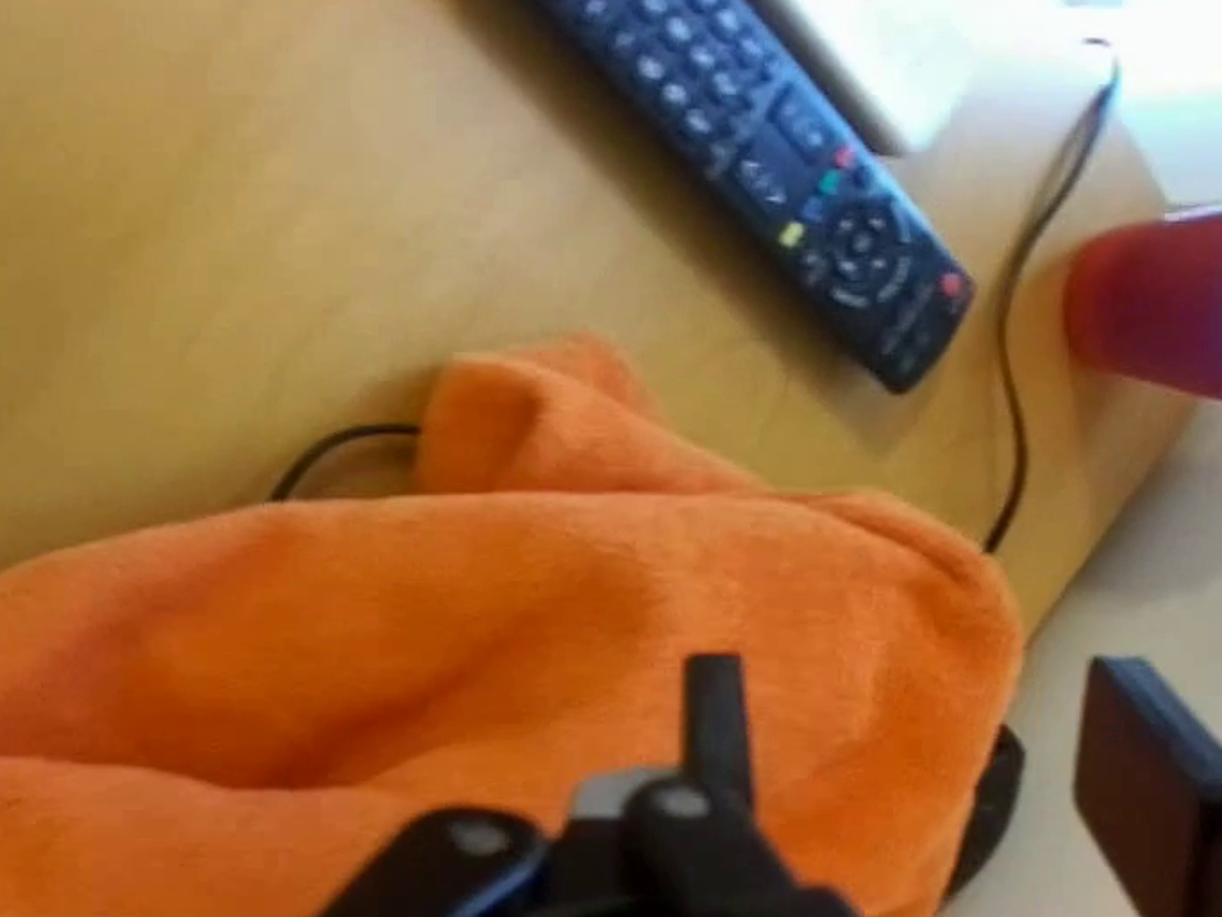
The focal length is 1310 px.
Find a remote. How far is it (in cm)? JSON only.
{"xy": [652, 11], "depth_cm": 37.4}
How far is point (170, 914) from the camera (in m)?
0.294
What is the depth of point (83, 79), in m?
0.323
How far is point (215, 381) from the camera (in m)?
0.354
